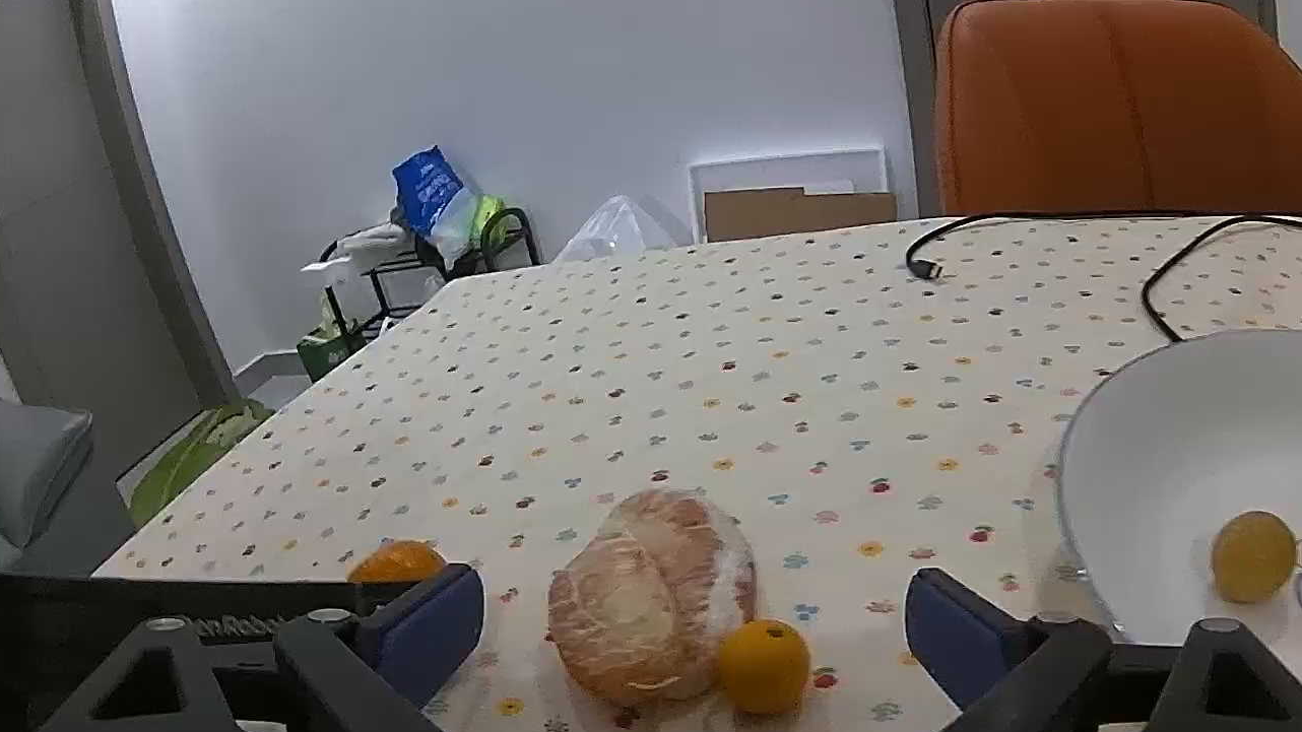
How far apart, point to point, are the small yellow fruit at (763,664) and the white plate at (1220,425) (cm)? roughly 18.2cm
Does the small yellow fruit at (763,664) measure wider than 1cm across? yes
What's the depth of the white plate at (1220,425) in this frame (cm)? roughly 22.3cm
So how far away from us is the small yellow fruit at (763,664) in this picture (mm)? roughly 187mm
